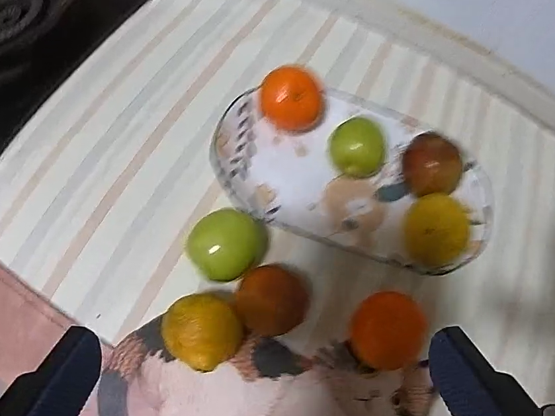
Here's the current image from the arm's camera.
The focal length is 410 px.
In a horizontally flipped copy of this photo, which side of the yellow fruit at x=202, y=336 would the darker orange fruit at x=291, y=94 be on: left or right? Answer: Left.
For an observer opposite the camera and looking at it, does the yellow fruit at x=202, y=336 appear to the right of the green apple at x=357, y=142? Answer: Yes.
